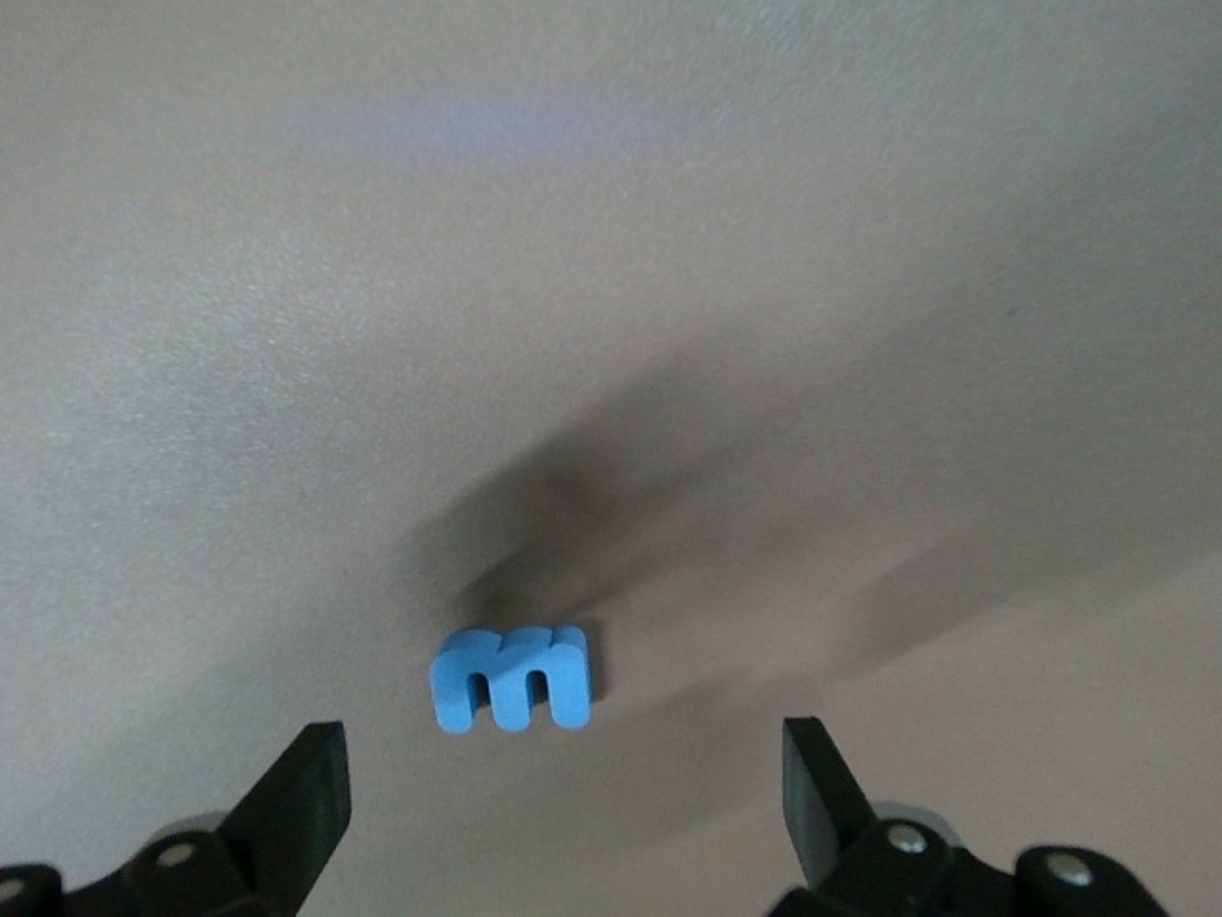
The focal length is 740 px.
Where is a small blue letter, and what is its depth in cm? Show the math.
Location: (506, 660)
Endpoints: (432, 682), (588, 676)
Size in pixels = √((588 - 432)² + (682 - 676)²) = 156 px
Real size ≈ 3.6 cm
Distance from the camera = focal length · real size / size in pixels = 740 · 3.6 / 156 = 17.1 cm
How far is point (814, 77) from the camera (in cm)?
13.4
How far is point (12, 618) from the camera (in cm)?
17.7
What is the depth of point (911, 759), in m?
0.186
